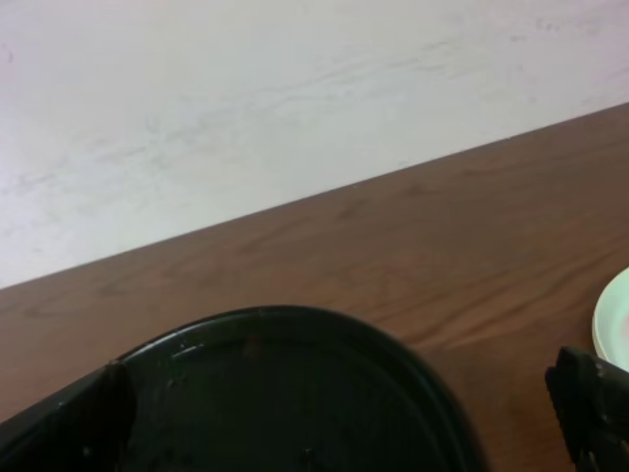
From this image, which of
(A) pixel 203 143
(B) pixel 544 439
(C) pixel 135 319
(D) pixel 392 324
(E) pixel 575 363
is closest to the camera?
(E) pixel 575 363

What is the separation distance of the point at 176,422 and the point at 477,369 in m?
0.23

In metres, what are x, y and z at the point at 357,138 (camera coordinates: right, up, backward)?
(0.060, 0.136, -0.592)

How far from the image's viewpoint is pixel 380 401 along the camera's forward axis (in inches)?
11.12

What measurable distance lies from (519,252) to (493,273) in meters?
0.04

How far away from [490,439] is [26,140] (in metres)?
0.63

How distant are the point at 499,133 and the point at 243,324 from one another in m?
0.47

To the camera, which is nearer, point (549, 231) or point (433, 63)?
point (549, 231)

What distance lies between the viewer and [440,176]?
0.57m

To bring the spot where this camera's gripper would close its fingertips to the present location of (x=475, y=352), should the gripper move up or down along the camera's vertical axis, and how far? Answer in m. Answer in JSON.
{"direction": "down", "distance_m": 0.050}

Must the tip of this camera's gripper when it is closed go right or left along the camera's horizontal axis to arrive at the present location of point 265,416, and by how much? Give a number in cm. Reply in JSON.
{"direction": "left", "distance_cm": 3.8}

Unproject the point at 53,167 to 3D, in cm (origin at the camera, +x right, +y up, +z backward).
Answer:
(-35.4, 9.3, -58.7)

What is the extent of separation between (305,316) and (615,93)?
0.59m

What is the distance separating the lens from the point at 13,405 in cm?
41.4

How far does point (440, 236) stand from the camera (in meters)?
0.44

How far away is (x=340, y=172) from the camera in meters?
0.61

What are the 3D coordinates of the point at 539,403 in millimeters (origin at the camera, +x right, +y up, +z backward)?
(139, -104, -257)

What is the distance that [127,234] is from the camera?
0.64 m

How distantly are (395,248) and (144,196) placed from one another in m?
0.37

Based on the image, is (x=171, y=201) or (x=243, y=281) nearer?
(x=243, y=281)

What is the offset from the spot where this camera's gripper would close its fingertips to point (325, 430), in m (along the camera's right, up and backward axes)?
(0.004, -0.094, -0.186)

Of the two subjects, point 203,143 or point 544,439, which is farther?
point 203,143

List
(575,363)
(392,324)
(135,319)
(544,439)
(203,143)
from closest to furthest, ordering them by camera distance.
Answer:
(575,363) < (544,439) < (392,324) < (135,319) < (203,143)

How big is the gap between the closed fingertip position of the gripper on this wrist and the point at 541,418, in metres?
0.22

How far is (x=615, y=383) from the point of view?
0.07 meters

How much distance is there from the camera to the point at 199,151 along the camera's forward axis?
23.01 inches

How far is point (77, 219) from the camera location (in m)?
0.62
